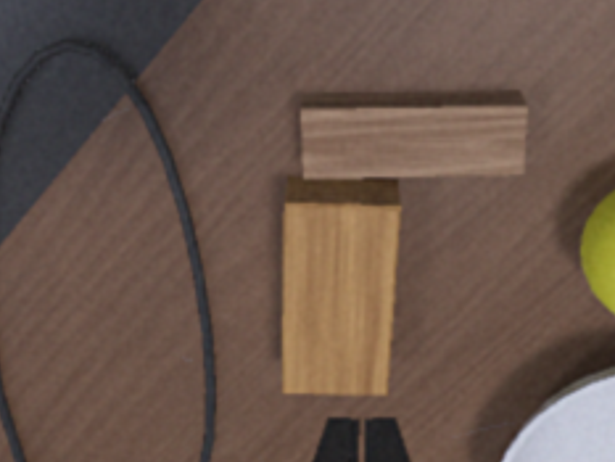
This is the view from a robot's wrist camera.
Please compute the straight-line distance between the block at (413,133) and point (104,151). 11.7cm.
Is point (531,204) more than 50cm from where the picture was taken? Nope.
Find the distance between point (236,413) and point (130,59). 16.4cm.
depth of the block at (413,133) 32.7cm.
